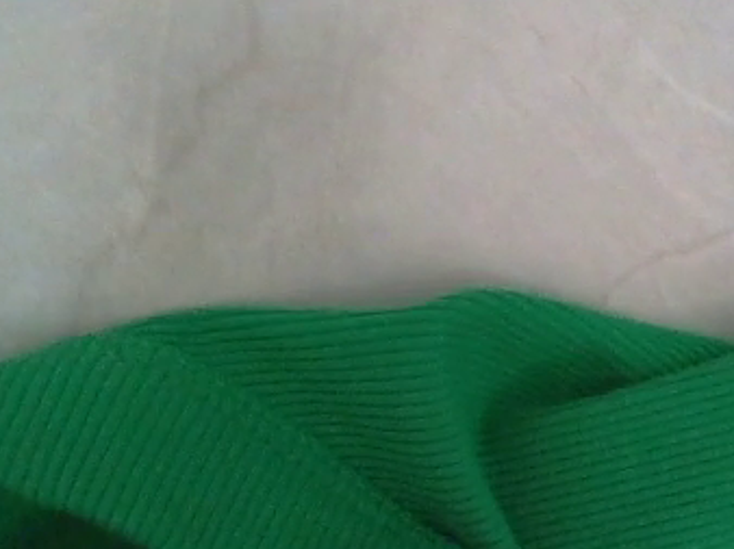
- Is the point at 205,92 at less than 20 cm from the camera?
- Yep
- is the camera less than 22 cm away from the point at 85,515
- Yep
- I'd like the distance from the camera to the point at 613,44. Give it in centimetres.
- 11.2 cm
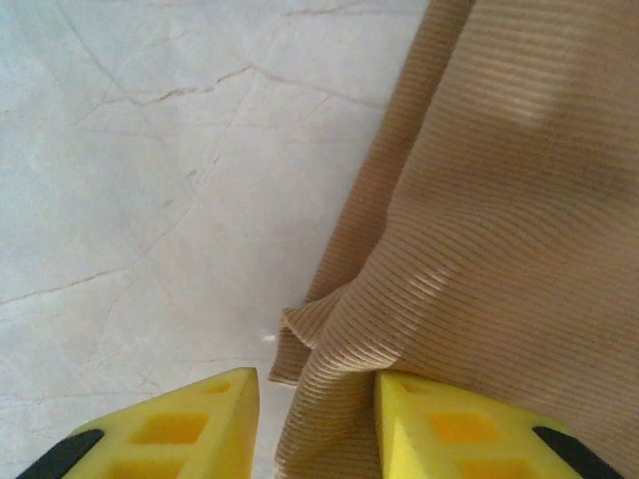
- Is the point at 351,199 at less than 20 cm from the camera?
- Yep
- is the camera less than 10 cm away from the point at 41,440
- Nope
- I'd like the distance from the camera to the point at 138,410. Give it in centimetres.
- 7.0 cm
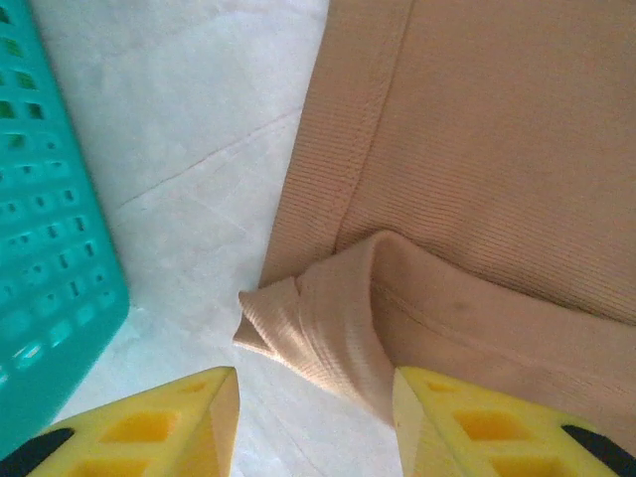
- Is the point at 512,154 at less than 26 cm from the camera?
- Yep
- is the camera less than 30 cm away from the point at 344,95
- Yep
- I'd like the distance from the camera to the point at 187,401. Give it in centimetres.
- 7.2 cm
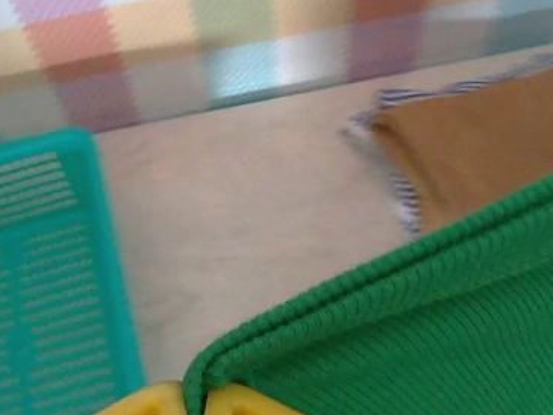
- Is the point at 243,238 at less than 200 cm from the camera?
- Yep
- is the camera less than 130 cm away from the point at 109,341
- Yep
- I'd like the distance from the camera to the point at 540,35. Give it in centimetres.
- 77.9 cm
